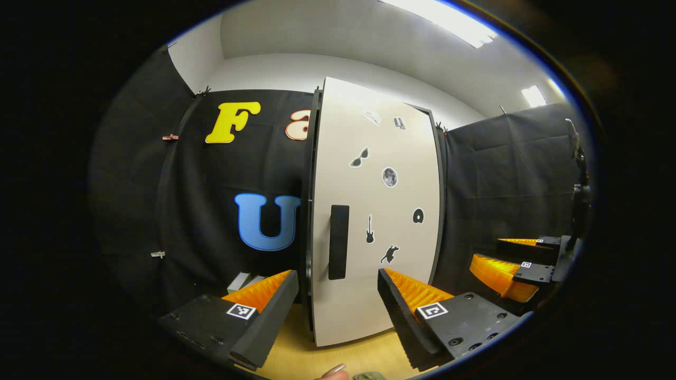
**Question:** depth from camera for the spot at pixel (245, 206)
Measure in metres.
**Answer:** I'd estimate 0.754 m.

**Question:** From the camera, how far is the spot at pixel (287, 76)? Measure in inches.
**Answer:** Depth: 34.2 in.

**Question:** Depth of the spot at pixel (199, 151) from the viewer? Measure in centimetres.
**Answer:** Looks like 66.9 cm.

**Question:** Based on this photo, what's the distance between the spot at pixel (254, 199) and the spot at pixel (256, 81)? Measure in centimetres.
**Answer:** ~89.3 cm

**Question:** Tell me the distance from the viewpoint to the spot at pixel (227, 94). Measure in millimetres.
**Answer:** The spot at pixel (227, 94) sits about 721 mm away.

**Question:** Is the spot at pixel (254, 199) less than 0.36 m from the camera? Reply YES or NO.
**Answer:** NO

